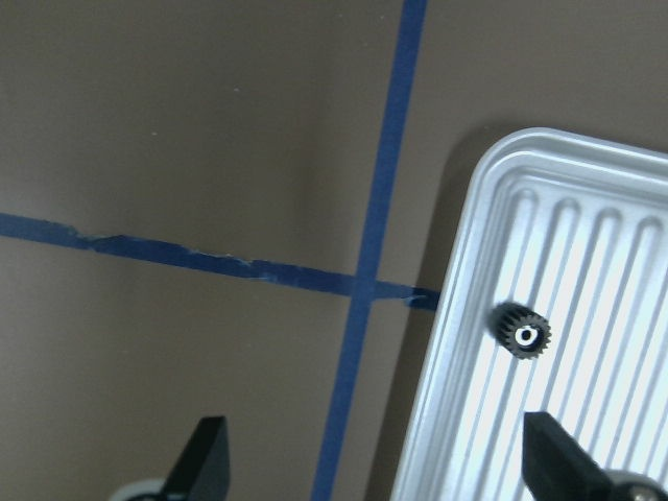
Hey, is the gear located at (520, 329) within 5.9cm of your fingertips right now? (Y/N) N
